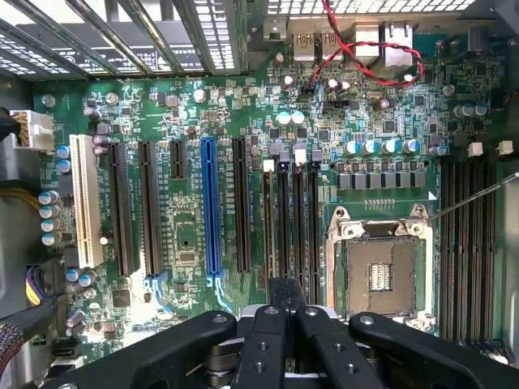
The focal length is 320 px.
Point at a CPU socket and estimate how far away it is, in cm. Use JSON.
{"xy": [379, 271], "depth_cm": 22.6}
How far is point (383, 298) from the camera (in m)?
0.227
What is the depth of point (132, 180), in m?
0.219
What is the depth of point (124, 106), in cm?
21.5
